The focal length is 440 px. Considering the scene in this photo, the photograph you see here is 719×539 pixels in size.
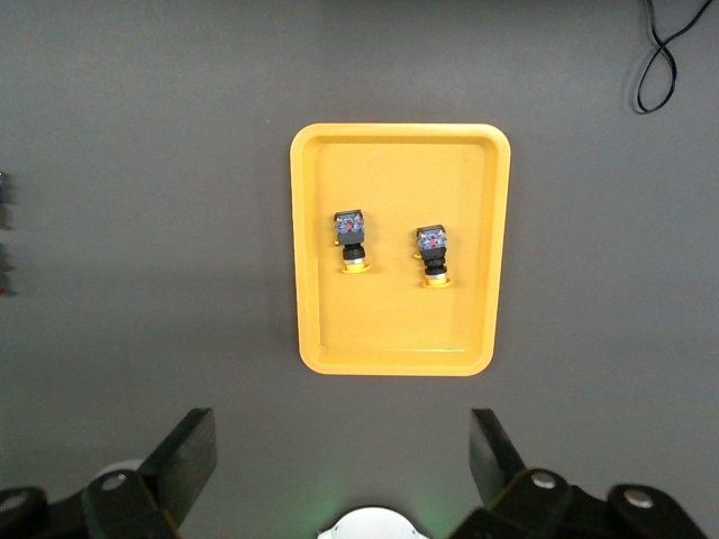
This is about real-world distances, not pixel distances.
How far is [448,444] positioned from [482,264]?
0.956 feet

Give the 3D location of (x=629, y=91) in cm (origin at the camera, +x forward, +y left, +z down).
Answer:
(52.0, -32.2, -21.7)

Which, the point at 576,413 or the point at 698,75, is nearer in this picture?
the point at 698,75

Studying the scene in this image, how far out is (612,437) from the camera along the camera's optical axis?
0.653 meters

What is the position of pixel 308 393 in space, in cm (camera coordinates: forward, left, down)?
(65.3, 8.2, 18.4)

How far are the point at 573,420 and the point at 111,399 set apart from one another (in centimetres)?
70.7

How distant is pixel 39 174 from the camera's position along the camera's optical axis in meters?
0.577

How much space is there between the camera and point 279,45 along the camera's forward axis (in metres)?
0.522

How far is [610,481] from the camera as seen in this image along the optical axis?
675 mm

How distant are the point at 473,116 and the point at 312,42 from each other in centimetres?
21.5

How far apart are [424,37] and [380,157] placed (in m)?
0.148

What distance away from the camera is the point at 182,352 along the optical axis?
0.642m

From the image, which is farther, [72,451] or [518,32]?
[72,451]

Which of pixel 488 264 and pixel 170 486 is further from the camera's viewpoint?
pixel 488 264

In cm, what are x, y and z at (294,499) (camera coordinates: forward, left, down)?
(70.8, 11.1, 37.4)

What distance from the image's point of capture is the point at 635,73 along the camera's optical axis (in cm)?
51.4

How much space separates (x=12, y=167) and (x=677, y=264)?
899 millimetres

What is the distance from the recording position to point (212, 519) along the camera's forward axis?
727 millimetres

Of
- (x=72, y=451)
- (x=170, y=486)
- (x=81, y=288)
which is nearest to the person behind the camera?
(x=170, y=486)

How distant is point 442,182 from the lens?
0.557 meters

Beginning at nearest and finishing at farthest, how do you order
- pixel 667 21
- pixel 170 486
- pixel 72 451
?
pixel 170 486 → pixel 667 21 → pixel 72 451

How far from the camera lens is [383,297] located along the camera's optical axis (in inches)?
23.80

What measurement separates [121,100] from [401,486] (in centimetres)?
68.8
